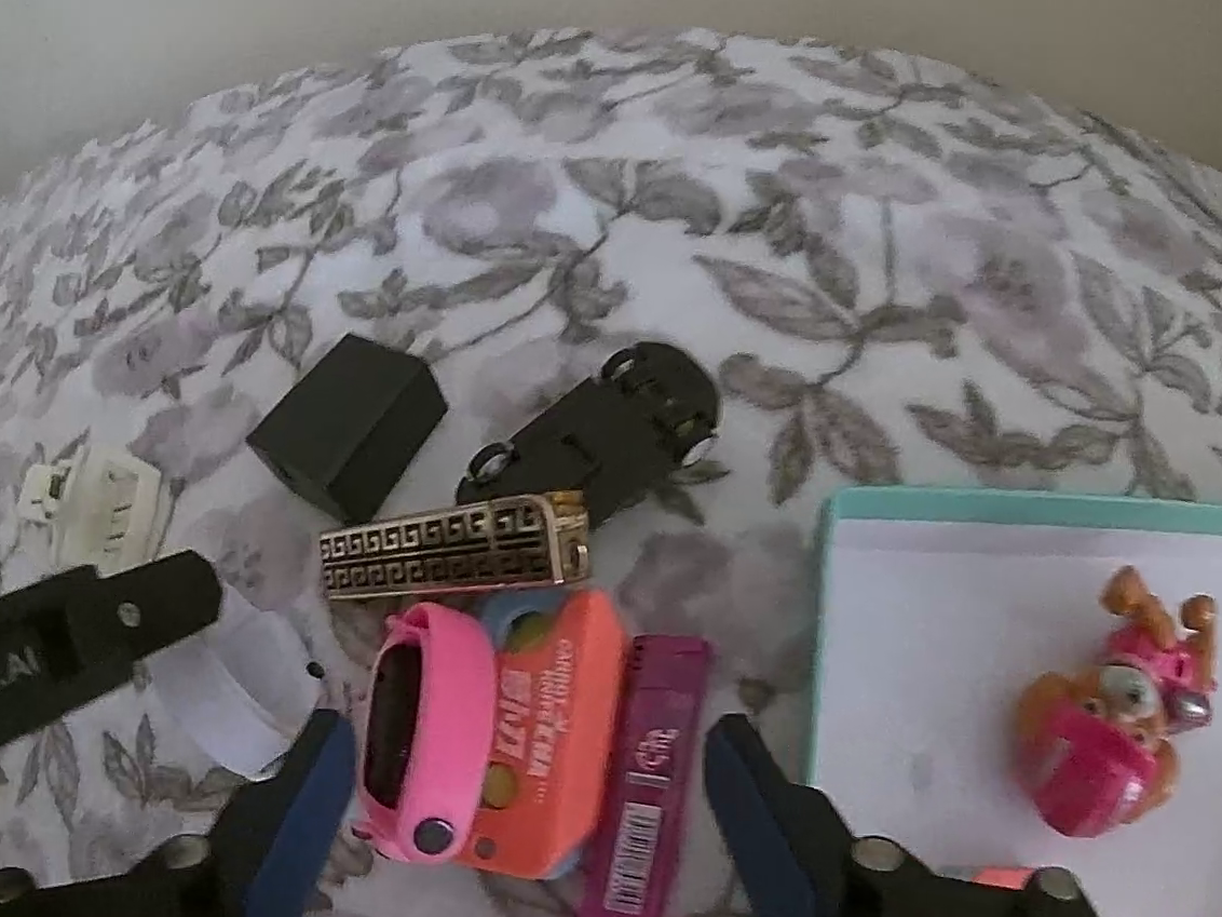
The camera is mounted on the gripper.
Numbering the items starting from the image's left edge, which gets number 1, the black cube at (345,428) or the black toy car?
The black cube.
In an unmirrored copy of the camera image, which side of the pink watch would the black toy car appear on: right or left?
Right.
